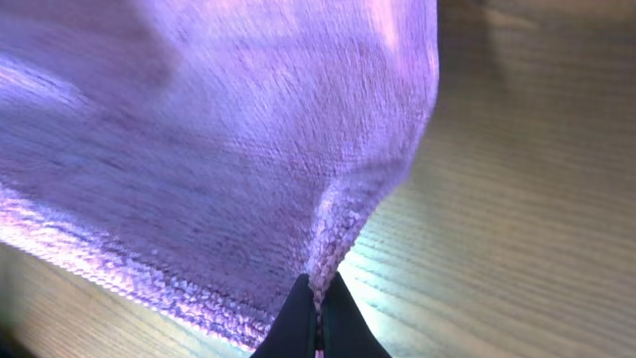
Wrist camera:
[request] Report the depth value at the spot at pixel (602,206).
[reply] 0.162 m
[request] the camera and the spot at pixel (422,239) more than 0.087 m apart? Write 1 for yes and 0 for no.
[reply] 1
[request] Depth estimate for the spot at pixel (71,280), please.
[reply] 0.293 m
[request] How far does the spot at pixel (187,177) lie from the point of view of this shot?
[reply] 0.215 m
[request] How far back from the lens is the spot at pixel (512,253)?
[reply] 0.177 m
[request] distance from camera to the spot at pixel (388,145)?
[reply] 0.182 m
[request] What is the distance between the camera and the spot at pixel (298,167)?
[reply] 0.193 m
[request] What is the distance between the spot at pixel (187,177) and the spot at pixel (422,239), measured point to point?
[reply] 0.152 m
